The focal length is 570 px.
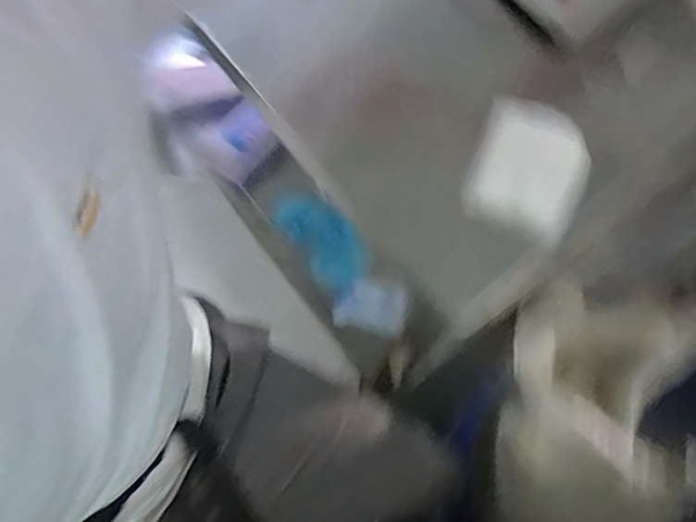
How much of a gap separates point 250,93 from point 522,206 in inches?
10.45

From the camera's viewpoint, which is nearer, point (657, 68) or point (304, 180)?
point (657, 68)

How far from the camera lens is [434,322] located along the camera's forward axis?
96.8cm

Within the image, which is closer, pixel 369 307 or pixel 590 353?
pixel 590 353

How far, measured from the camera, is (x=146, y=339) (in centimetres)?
35.4

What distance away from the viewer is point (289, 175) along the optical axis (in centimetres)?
107.2

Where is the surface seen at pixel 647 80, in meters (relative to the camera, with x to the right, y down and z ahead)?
(0.336, -0.203, 0.635)

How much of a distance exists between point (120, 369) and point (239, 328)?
0.304m

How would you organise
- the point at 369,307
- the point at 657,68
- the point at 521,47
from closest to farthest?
the point at 521,47, the point at 657,68, the point at 369,307

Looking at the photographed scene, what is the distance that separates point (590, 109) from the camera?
0.546 metres

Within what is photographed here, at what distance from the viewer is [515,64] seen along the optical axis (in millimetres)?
554

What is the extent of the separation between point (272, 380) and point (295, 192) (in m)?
0.482

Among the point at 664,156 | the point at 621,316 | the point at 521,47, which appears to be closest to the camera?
the point at 521,47

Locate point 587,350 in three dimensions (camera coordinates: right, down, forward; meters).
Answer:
(0.383, 0.143, 0.906)

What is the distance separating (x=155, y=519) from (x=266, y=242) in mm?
575

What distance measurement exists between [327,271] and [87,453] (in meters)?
0.680

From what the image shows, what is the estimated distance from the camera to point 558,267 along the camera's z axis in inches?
34.99

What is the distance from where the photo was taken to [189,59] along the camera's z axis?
3.489ft

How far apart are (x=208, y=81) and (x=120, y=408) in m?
0.849

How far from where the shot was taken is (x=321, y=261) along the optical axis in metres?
1.030

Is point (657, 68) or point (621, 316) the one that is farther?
point (621, 316)

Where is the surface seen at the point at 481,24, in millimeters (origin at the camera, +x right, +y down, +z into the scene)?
(133, -235, 562)

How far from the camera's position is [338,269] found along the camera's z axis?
1.023 m
